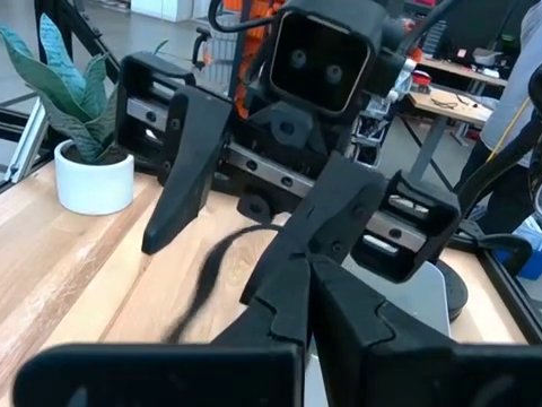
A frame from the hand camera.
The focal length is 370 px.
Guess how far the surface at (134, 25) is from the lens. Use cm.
I'd estimate 467.2 cm.
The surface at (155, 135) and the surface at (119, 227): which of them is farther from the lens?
Probably the surface at (119, 227).
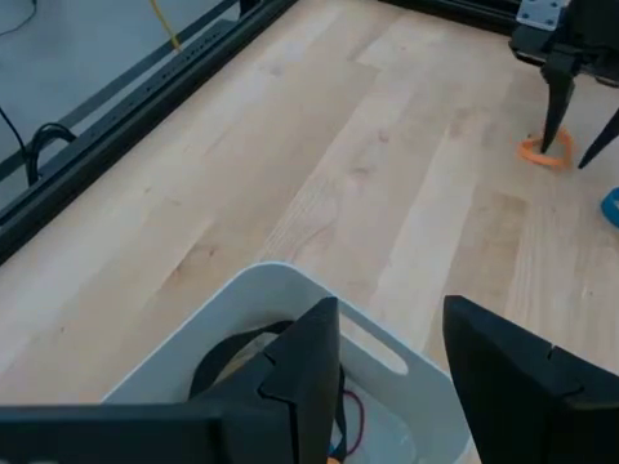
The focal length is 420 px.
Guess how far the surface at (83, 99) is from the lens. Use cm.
I'd estimate 179.1 cm.
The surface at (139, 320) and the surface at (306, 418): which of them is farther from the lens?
Probably the surface at (139, 320).
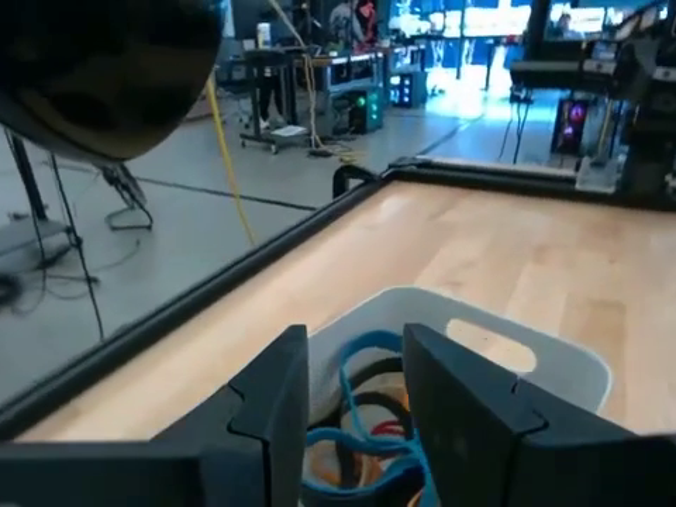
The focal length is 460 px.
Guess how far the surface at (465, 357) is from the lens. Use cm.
I'd estimate 8.5 cm.
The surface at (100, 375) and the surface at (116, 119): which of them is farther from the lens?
Probably the surface at (100, 375).
